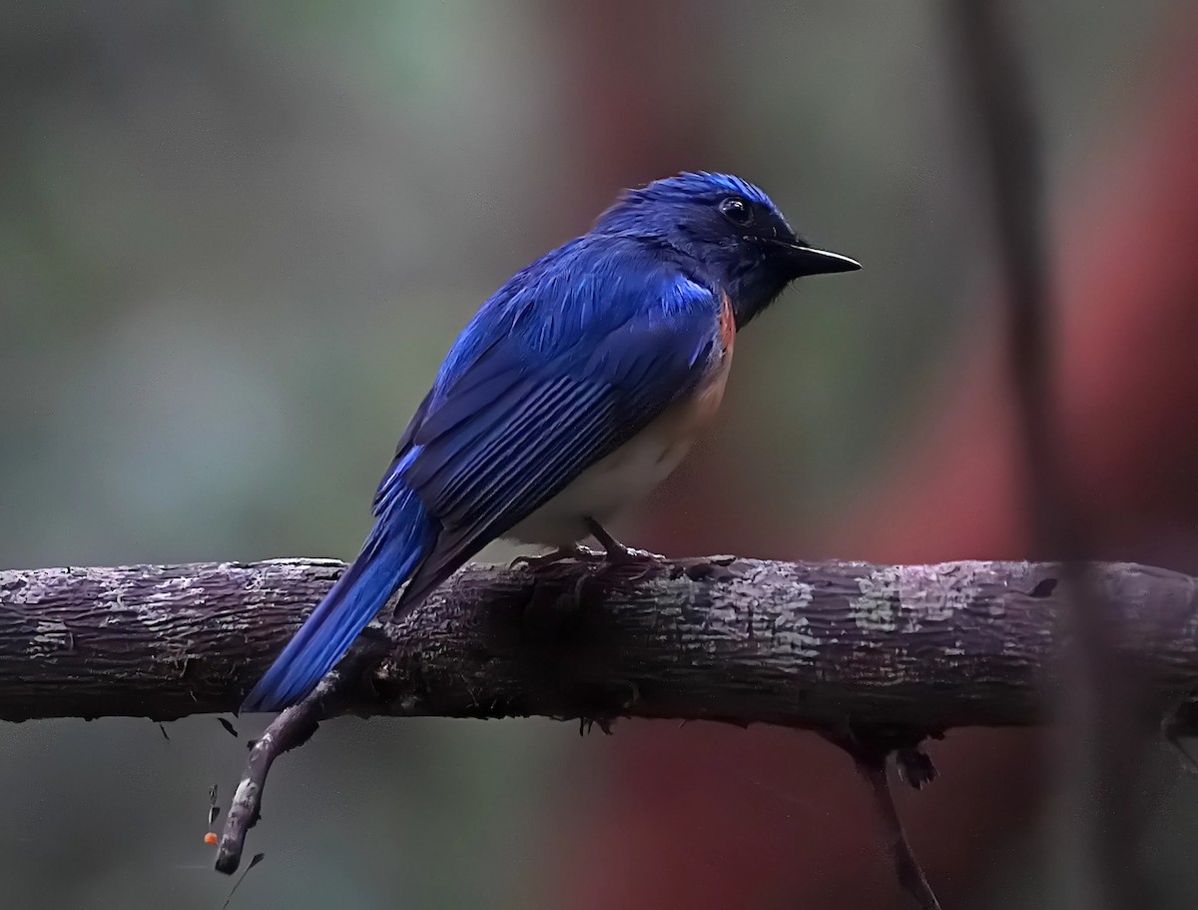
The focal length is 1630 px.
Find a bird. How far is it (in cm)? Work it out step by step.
Pixel: (563, 402)
Endpoints: (242, 708), (769, 201)
Apparent span = √((769 - 242)² + (708 - 201)²) = 731 px
Physical span ≈ 12.0 cm
Depth = focal length × physical span / apparent span = 1630 × 12.0 / 731 = 26.8 cm
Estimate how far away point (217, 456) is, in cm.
32.5
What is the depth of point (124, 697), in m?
0.264
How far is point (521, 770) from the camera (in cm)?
29.8
